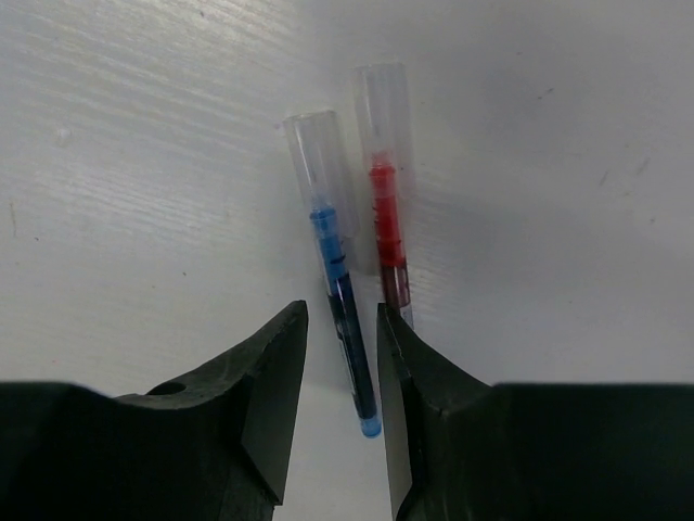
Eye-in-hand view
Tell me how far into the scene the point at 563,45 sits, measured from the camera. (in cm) 12.8
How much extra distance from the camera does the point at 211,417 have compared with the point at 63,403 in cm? 2.5
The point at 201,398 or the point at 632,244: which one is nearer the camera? point at 201,398
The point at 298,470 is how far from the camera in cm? 21.0
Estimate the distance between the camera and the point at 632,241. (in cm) 16.0
